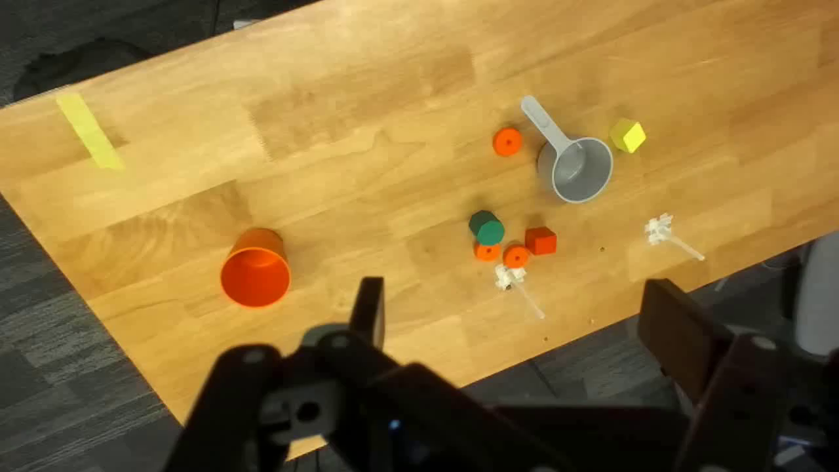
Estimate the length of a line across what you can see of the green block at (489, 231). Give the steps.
Physical size ~ 4.9 cm
Endpoints: (478, 212), (496, 244)
Size in the image = sqrt((496 - 478)**2 + (244 - 212)**2) = 37 px
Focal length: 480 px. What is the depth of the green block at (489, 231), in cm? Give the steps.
Distance from the camera = focal length * physical size / size in the image = 480 * 4.9 / 37 = 63.6 cm
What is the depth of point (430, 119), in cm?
59.9
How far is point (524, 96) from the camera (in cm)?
61.6
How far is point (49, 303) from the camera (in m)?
1.280
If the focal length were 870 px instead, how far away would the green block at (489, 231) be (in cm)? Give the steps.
Distance from the camera = focal length * physical size / size in the image = 870 * 4.9 / 37 = 115.2 cm
